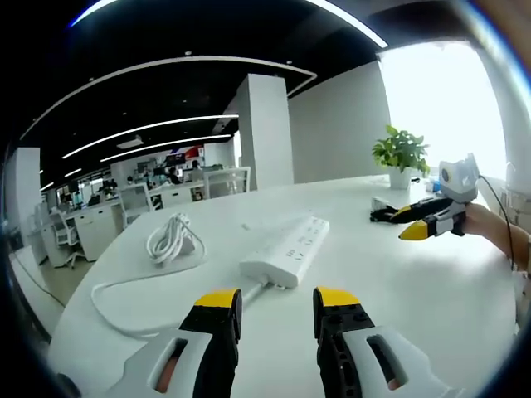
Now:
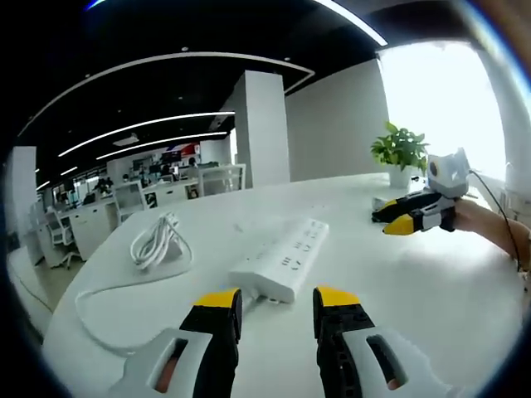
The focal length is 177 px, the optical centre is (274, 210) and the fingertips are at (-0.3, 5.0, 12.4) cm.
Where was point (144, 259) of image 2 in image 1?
[160, 254]
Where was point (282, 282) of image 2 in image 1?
[287, 269]
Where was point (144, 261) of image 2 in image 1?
[160, 256]
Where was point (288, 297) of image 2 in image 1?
[292, 283]
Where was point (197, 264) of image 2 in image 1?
[209, 257]
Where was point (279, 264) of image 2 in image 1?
[284, 255]
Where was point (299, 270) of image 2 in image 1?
[302, 260]
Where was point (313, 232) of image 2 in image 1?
[314, 229]
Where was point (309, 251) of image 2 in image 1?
[311, 245]
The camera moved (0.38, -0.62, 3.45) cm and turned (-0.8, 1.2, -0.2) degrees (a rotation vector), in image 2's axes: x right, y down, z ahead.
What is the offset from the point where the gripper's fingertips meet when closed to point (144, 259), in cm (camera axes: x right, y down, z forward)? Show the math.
In image 1: (160, 254)
Lens distortion: too large to triangulate
Depth by eye ≈ 21.8 cm
Right of the camera ≈ -20.5 cm
Down from the camera ≈ 7.9 cm
From the fingertips = (right, down, depth) - fingertips = (-20.5, 7.9, 21.8) - (-0.3, 5.0, 12.4) = (-20.2, 2.9, 9.4) cm
Between the fingers? no
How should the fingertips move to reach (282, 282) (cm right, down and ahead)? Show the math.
In image 1: (287, 269)
Lens distortion: small
Without the rotation = (287, 269) rotated by (0.8, -1.2, 0.2) degrees = (283, 266)
Shift in y = 266 - 282 = -16 px
Pixels from centre = 266 - 210 = 56 px
Depth = (focal length × move down - pixels from centre × move ahead) / shift = (177 × (-0.62) - 56 × 3.45) / (-16) = (-109.74 - 193.2) / (-16) = -302.94 / (-16) = 18.9 cm
Right of the camera ≈ 0.9 cm
Down from the camera ≈ 8.2 cm
From the fingertips = (right, down, depth) - fingertips = (0.9, 8.2, 18.9) - (-0.3, 5.0, 12.4) = (1.2, 3.2, 6.5) cm
Between the fingers? no
